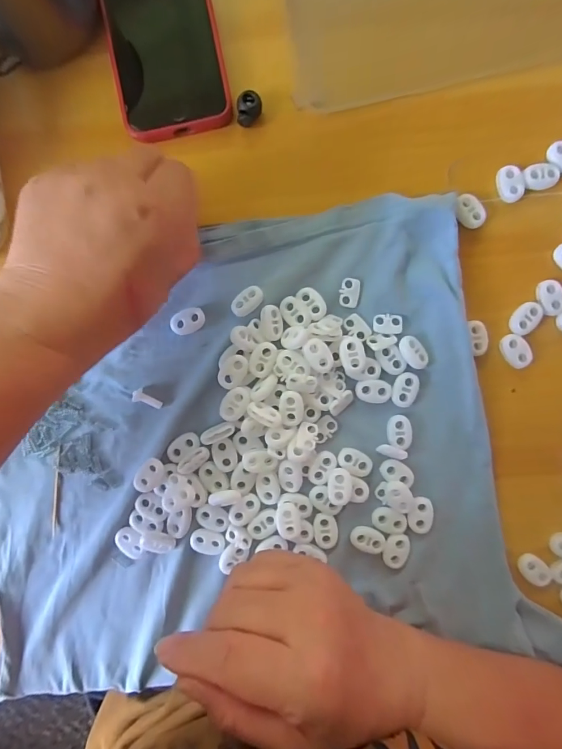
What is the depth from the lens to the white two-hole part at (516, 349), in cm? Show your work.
Opposite edges: (506, 335), (526, 367)
Actual size across the view ≈ 2.4 cm
Size in the image = √((526 − 506)² + (367 − 335)²) = 38 px
Focal length ≈ 390 px
Distance = focal length × actual size ÷ size in the image = 390 × 2.4 ÷ 38 = 24.6 cm
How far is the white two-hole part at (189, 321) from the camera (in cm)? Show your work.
Opposite edges: (169, 321), (205, 321)
Actual size across the view ≈ 2.3 cm
Size in the image = 205 − 169 = 36 px
Distance = focal length × actual size ÷ size in the image = 390 × 2.3 ÷ 36 = 24.9 cm
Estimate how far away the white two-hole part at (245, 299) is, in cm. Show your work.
Opposite edges: (260, 288), (234, 314)
Actual size across the view ≈ 2.4 cm
Size in the image = √((260 − 234)² + (314 − 288)²) = 37 px
Distance = focal length × actual size ÷ size in the image = 390 × 2.4 ÷ 37 = 25.3 cm
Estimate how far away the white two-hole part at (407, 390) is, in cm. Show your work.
Opposite edges: (406, 372), (406, 407)
Actual size across the view ≈ 2.2 cm
Size in the image = 407 − 372 = 35 px
Distance = focal length × actual size ÷ size in the image = 390 × 2.2 ÷ 35 = 24.5 cm
